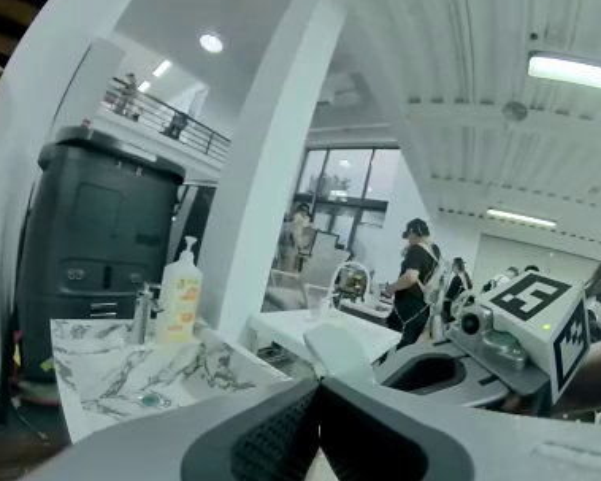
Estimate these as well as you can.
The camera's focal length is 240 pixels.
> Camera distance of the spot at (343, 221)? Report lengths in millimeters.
About 6226 mm
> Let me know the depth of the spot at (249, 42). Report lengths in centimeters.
About 320.2 cm
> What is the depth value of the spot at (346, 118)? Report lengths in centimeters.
About 487.2 cm
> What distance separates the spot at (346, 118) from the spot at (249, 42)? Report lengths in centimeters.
About 251.2 cm
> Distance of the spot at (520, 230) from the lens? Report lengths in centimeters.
About 394.5 cm
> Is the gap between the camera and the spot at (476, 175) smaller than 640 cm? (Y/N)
Y
